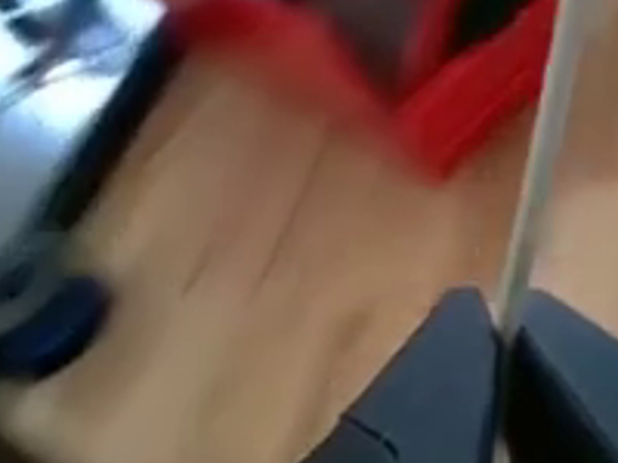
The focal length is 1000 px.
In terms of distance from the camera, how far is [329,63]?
0.418 meters

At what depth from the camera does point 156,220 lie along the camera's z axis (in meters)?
0.516

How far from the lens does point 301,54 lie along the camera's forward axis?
441 mm

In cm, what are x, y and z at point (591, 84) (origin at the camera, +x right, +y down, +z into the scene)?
(12.4, -6.4, 42.6)

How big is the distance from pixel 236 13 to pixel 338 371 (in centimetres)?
19.0

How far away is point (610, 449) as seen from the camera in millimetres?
69

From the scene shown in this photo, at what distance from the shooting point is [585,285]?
0.356 m

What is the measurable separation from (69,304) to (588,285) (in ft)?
0.810

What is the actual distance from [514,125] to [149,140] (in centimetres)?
22.5

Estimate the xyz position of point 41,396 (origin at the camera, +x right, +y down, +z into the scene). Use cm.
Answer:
(-11.9, 7.4, 46.5)

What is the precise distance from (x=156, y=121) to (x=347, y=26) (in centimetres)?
18.8

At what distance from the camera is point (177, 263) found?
48.3 centimetres

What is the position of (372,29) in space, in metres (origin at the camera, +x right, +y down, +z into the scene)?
(0.028, -0.086, 0.421)

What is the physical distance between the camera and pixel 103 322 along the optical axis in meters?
0.480

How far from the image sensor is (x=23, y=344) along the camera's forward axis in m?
0.474

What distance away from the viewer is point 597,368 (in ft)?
0.270

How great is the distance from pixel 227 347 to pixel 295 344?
34mm

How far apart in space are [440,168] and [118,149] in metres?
0.225
